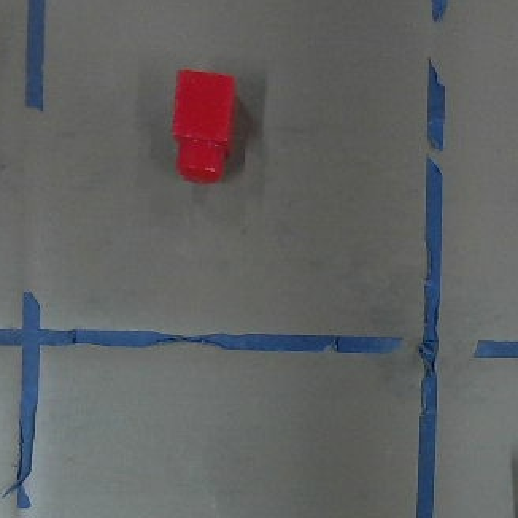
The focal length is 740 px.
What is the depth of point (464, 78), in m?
0.444
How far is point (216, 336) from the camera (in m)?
0.443
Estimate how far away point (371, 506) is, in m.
0.450
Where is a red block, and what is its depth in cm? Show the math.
Pixel: (205, 94)
Opposite edges: (198, 182), (206, 73)
Size in pixels = √((206 − 198)² + (182 − 73)²) = 109 px
Physical size ≈ 5.9 cm
Distance from the camera = focal length × physical size / size in pixels = 740 × 5.9 / 109 = 40.1 cm
